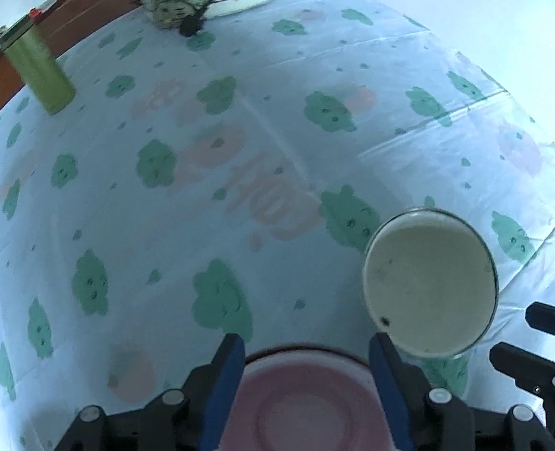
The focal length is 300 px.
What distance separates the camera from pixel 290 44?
0.348 m

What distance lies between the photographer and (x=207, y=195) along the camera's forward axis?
10.15 inches

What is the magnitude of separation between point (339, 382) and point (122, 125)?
35.1 cm

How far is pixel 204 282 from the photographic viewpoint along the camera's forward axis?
22.7 centimetres

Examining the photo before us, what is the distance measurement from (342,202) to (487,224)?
0.146 meters

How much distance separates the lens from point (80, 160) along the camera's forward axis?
0.297m

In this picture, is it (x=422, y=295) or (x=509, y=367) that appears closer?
(x=509, y=367)

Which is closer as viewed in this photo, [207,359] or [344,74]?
[207,359]

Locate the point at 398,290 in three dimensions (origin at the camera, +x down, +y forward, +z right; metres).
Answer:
(0.050, 0.213, 0.094)

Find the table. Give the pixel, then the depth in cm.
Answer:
(265, 140), 27.8 cm

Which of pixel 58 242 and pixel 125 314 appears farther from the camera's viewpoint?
pixel 58 242

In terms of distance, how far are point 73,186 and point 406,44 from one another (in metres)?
0.482

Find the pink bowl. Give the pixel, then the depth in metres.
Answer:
(299, 442), 0.161 metres

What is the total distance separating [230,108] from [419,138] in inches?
7.88

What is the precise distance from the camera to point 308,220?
241 millimetres

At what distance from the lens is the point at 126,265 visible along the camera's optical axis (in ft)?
0.780

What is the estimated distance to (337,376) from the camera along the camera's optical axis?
0.475ft

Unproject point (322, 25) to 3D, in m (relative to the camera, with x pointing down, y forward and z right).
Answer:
(-0.309, 0.371, 0.058)

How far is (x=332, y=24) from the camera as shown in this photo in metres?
0.373
